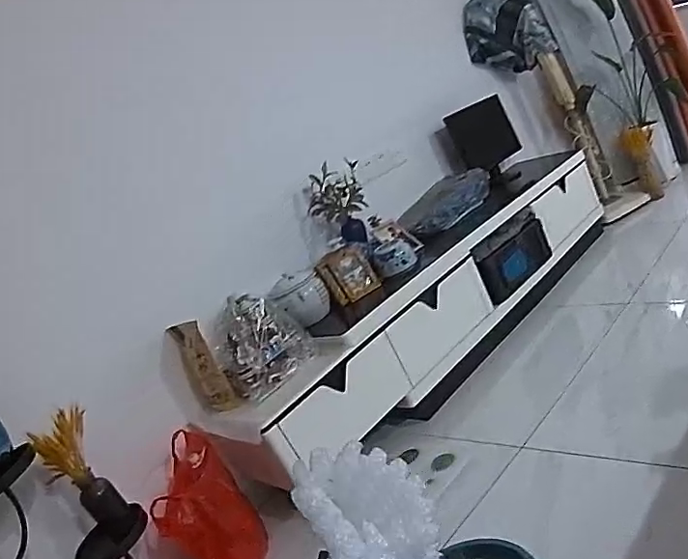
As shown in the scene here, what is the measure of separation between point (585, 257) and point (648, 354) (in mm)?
944

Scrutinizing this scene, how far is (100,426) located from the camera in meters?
1.526

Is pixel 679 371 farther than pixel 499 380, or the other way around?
pixel 499 380

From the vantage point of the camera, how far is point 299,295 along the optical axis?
1.873 meters

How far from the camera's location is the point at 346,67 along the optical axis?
7.449 ft

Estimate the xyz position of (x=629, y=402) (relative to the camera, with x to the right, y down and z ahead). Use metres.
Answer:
(0.759, 0.300, 1.429)

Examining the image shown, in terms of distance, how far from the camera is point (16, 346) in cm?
142.1

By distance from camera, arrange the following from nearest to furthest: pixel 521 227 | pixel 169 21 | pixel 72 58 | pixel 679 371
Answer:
pixel 679 371 < pixel 72 58 < pixel 169 21 < pixel 521 227

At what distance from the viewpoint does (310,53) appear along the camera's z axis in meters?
2.174

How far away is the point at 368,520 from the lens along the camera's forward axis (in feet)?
0.333

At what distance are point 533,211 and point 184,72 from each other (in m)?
1.397

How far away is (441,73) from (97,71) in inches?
60.13

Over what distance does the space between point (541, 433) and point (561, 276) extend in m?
1.046

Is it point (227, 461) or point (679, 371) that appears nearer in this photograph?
point (679, 371)

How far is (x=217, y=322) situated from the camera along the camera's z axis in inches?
71.09

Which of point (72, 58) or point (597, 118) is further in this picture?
point (597, 118)

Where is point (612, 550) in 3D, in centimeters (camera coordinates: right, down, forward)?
(54.0, 52.3, 100.9)

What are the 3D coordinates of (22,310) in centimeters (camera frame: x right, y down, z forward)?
(-86.8, 4.0, 144.7)

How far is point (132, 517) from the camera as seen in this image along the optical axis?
1.375 meters

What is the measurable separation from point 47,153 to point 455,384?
1479mm

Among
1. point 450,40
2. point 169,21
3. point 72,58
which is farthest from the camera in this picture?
point 450,40

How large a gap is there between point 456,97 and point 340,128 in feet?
2.392

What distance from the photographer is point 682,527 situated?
38.02 inches
